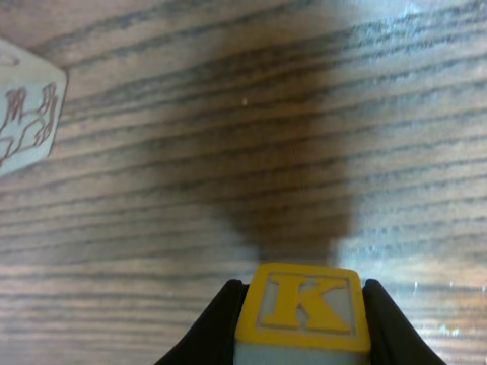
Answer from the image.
Question: From the wrist camera's point of view, how high or low is the top cube relative to the gripper's aim (centimeters)?
Answer: 6 cm up

Question: How far should the end effector advance along its axis to be level with the top cube (centimeters)?
Answer: 1 cm

Question: From the wrist camera, does the top cube show up left or right of the gripper?
Answer: left

